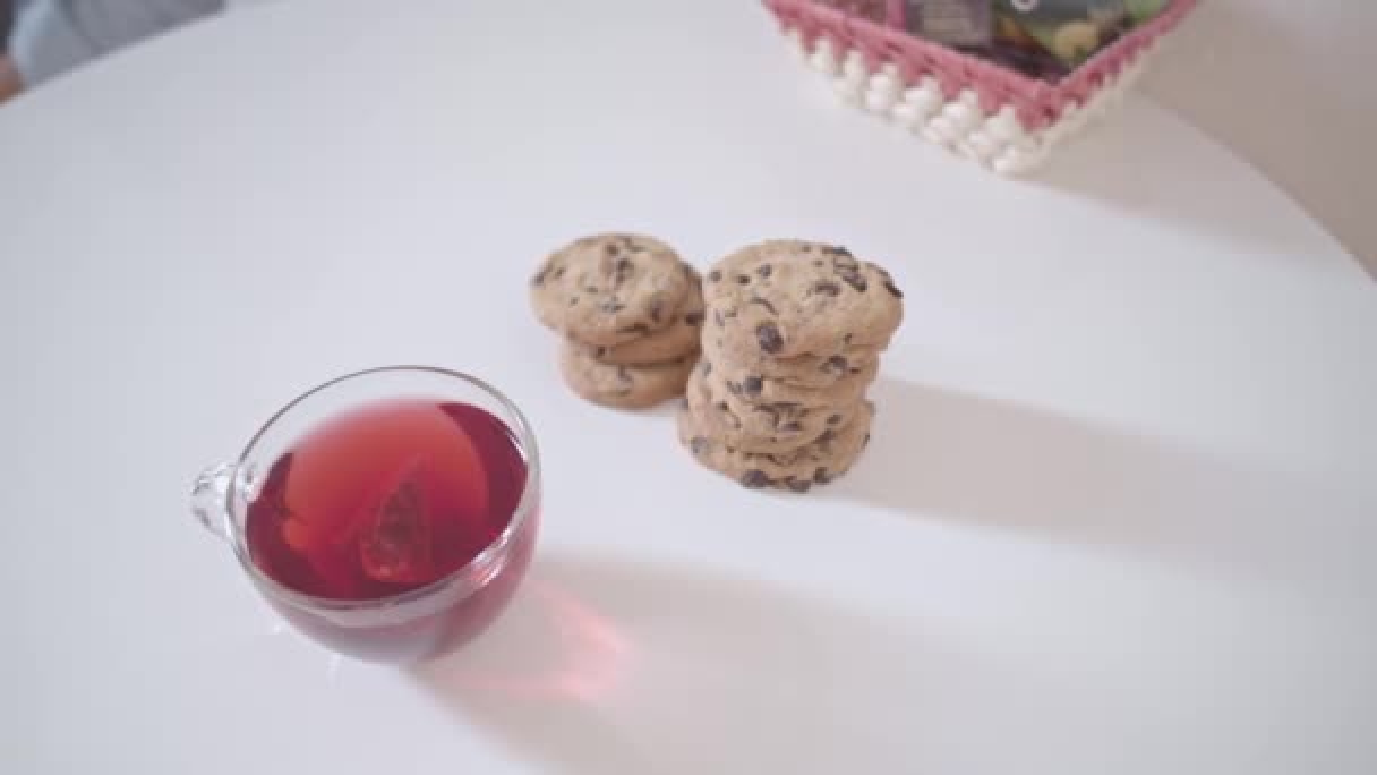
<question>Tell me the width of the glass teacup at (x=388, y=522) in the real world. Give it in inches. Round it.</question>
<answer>4 inches</answer>
